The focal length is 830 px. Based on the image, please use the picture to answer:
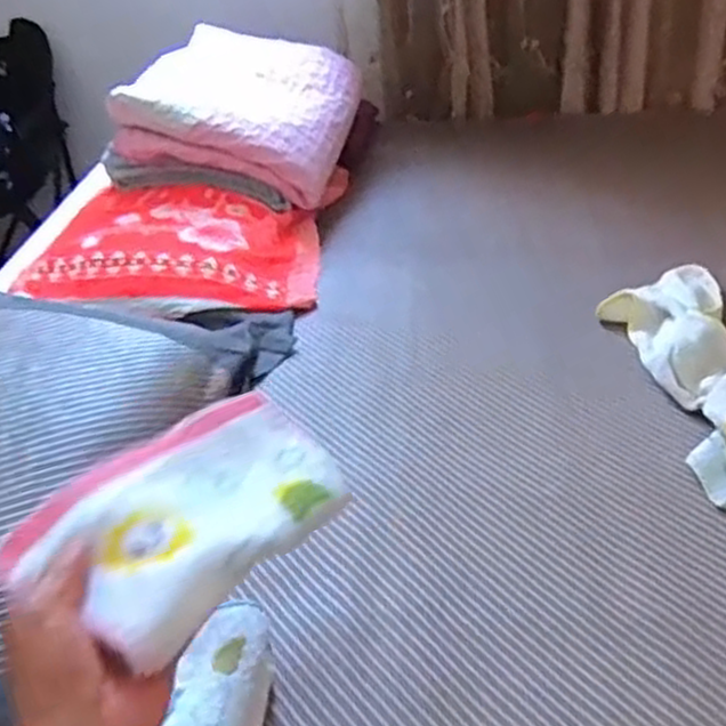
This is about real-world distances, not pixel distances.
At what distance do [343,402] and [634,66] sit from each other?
121.9cm

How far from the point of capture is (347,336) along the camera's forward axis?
1.082 meters

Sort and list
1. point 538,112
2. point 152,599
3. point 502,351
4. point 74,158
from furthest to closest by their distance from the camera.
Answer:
1. point 74,158
2. point 538,112
3. point 502,351
4. point 152,599

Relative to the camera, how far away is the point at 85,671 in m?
0.378

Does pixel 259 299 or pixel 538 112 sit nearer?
pixel 259 299

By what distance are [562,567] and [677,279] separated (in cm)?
53.5

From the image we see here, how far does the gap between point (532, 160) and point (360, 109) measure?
0.437 m

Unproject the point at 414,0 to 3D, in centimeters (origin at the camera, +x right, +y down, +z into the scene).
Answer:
(10.8, -75.1, 172.0)

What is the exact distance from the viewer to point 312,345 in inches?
42.15

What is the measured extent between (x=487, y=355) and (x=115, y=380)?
1.476 ft

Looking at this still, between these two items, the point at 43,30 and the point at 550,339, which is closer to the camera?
the point at 550,339

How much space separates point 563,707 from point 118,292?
0.749 metres

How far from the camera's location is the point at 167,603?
1.367ft

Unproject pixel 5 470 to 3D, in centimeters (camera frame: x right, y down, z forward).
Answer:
(-32.2, 9.7, 74.1)

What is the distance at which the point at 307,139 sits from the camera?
1.382 meters

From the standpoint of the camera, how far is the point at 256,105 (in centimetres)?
143.6

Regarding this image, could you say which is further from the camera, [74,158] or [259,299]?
[74,158]

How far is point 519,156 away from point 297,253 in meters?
0.773

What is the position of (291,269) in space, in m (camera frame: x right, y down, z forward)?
(-0.108, -0.140, 1.248)

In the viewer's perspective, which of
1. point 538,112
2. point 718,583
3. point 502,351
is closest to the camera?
point 718,583

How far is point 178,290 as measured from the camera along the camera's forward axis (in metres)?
1.110

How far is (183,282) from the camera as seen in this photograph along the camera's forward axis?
1117mm

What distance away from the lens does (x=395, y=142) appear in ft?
5.787
